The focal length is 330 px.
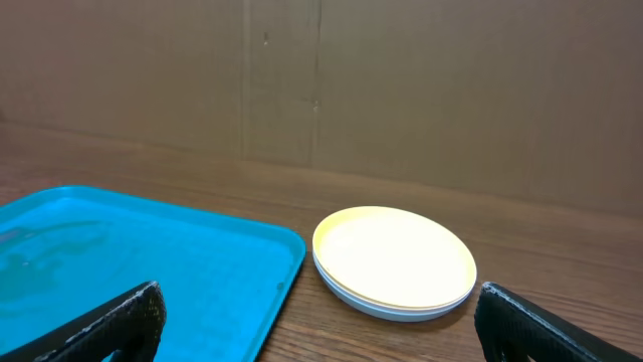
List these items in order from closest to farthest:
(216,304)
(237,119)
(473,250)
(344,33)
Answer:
(216,304) → (473,250) → (344,33) → (237,119)

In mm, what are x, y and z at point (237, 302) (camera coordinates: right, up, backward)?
(-82, -124, -329)

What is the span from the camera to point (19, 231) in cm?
40.9

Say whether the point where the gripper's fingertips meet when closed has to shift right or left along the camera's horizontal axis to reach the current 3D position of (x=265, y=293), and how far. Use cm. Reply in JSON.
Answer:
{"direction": "left", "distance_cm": 5.5}

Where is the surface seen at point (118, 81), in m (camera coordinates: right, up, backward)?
(-0.435, 0.212, -0.702)

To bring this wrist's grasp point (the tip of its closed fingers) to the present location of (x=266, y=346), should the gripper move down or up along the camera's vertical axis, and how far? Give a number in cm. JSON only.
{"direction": "down", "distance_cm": 11.3}

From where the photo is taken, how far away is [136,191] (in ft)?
1.732

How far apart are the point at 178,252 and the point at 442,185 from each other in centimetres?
46.9

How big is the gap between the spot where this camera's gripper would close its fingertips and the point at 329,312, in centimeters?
25.4

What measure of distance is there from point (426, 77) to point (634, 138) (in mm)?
340

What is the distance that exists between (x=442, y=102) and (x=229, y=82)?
0.403m

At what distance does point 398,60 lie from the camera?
0.557 metres

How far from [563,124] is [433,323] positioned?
427mm

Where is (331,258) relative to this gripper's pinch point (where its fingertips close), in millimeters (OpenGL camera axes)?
(15, -57, -285)

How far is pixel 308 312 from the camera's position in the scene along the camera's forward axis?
32.7cm

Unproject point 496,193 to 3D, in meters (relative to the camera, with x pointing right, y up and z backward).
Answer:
(0.330, -0.026, -0.599)

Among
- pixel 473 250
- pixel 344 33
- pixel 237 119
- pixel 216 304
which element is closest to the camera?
pixel 216 304

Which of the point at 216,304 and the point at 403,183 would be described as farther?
the point at 403,183

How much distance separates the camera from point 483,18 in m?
0.506

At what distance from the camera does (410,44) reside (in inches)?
21.39

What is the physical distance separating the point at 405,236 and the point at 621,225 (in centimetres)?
38.6

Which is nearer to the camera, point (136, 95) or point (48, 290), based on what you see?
point (48, 290)

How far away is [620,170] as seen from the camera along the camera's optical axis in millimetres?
538

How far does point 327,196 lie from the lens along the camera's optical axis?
1.812 feet

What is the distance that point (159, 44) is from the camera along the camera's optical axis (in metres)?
0.648

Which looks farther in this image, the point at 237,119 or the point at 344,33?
the point at 237,119

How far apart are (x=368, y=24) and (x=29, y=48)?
29.62 inches
